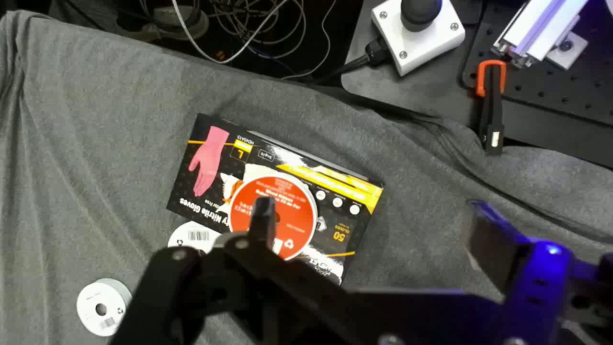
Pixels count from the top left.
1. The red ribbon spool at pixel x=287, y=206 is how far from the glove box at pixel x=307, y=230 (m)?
0.034 m
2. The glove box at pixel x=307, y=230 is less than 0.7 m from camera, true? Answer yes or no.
yes
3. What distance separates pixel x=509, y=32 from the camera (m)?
0.381 m
